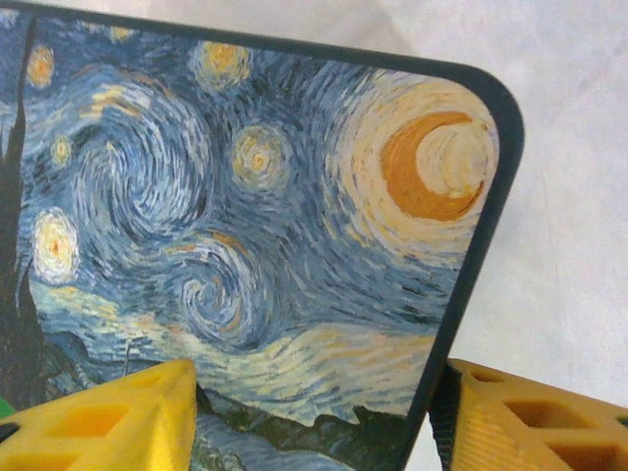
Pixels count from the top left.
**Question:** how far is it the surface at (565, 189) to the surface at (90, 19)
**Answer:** 14.4 cm

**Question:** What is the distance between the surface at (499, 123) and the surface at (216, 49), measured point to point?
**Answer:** 5.8 cm

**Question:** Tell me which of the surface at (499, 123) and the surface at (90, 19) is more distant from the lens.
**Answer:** the surface at (90, 19)

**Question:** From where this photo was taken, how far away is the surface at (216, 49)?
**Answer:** 8.0 cm

